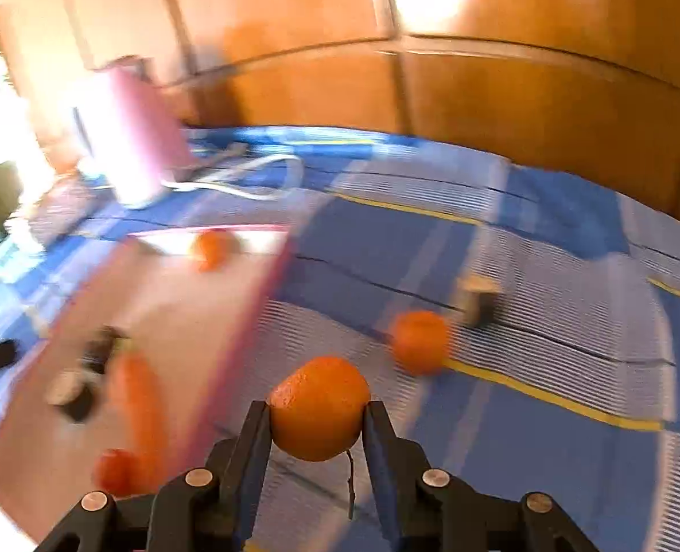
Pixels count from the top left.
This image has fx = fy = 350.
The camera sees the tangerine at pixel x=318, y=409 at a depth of eleven centimetres.
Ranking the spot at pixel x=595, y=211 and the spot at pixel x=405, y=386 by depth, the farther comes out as the spot at pixel x=595, y=211.
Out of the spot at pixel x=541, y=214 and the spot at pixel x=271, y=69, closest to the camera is the spot at pixel x=541, y=214.
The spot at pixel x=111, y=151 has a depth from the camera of forty-four centimetres.
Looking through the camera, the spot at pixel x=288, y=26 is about forty-two centimetres away.
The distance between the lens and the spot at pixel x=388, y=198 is thirty-seven centimetres.
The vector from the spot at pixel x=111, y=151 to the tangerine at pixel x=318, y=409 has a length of fifty-four centimetres.
